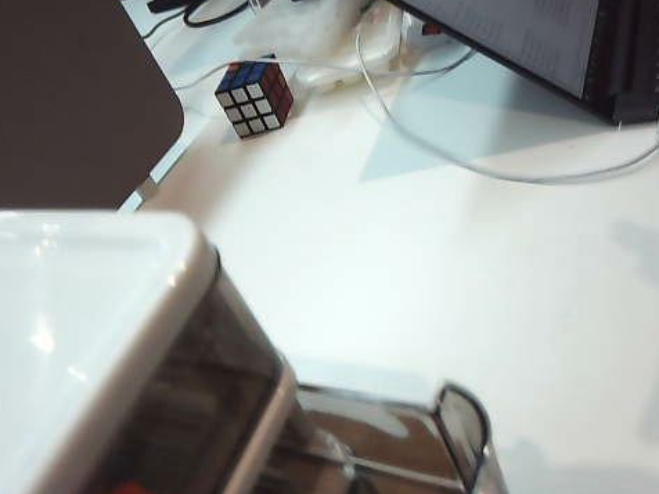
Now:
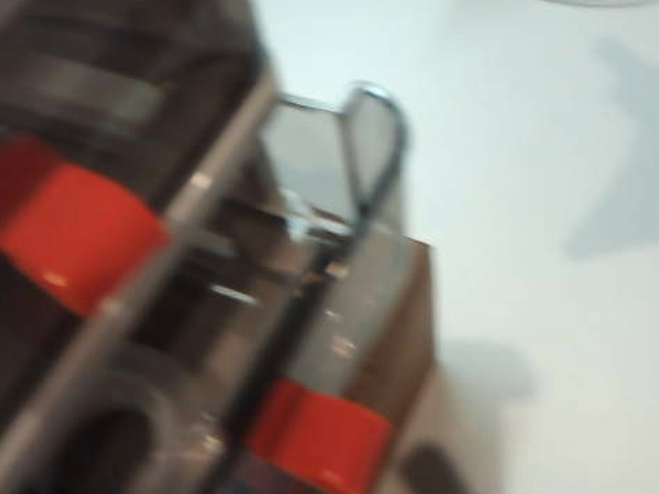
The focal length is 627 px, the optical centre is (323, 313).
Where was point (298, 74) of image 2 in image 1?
[350, 284]
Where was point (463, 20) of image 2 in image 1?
[482, 213]
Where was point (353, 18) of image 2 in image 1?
[389, 229]
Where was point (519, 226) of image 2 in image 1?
[565, 390]
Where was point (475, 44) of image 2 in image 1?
[496, 232]
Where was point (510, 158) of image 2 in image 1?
[545, 328]
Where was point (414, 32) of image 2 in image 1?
[442, 231]
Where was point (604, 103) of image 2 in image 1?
[621, 264]
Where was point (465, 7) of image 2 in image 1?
[483, 202]
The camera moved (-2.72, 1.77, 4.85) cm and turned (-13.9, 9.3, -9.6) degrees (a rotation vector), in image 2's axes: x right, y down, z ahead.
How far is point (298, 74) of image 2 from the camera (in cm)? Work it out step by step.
In image 1: (350, 284)
Lens distortion: small
Corrected for the turn = (350, 284) rotated by (13.9, -9.3, 9.6) degrees = (265, 123)
Disparity in y = 123 - 74 = 49 px
Pixels from centre = 123 - 313 = -190 px
Depth = (focal length · move down - pixels from centre · move ahead) / disparity = (627 · 1.77 - (-190) · 4.85) / 49 = (1109.79 - (-921.5)) / 49 = 2031.29 / 49 = 41.5 cm
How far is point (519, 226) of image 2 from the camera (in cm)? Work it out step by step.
In image 1: (565, 390)
Lens distortion: small
Corrected for the turn = (565, 390) rotated by (13.9, -9.3, 9.6) degrees = (450, 267)
Disparity in x = 450 - 519 = -69 px
Pixels from centre = 450 - 323 = 127 px
Depth = (focal length · move right - pixels from centre · move ahead) / disparity = (627 · (-2.72) - 127 · 4.85) / (-69) = (-1705.44 - 615.95) / (-69) = -2321.39 / (-69) = 33.6 cm
